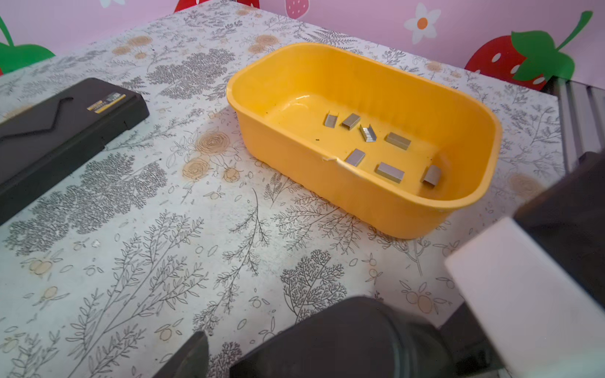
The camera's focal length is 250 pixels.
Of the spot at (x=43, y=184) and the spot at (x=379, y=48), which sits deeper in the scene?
the spot at (x=379, y=48)
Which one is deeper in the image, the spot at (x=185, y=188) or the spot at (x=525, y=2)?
the spot at (x=525, y=2)
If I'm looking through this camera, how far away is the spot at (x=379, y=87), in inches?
11.8 inches
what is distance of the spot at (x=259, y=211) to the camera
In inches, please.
9.3 inches
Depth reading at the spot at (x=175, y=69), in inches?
15.5 inches
